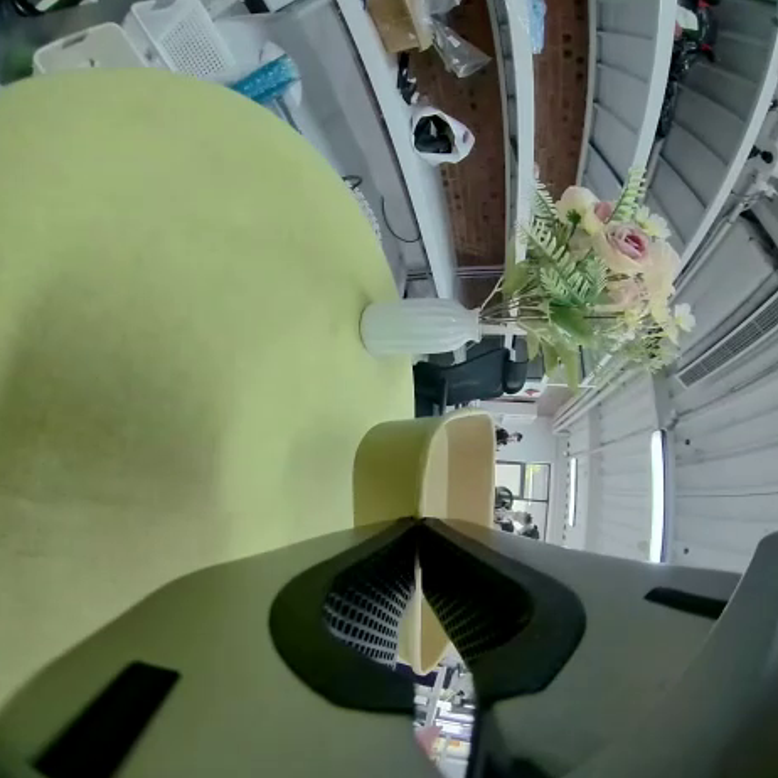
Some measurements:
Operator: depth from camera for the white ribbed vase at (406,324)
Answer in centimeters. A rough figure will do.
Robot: approximately 27 centimeters
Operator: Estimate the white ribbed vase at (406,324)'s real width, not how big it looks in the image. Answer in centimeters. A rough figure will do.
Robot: approximately 6 centimeters
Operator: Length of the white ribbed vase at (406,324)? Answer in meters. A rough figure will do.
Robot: approximately 0.13 meters
